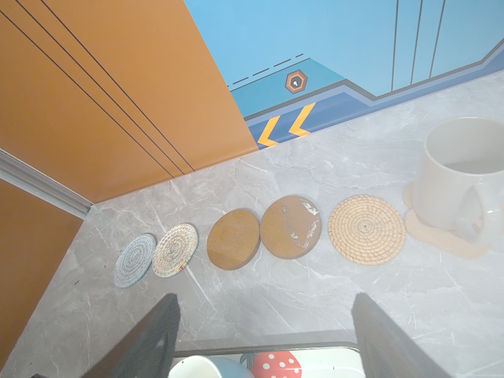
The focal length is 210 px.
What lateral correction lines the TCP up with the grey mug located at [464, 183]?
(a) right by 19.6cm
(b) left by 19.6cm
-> (a) right by 19.6cm
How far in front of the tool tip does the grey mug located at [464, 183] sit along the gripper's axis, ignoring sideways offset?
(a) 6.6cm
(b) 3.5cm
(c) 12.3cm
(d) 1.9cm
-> (c) 12.3cm
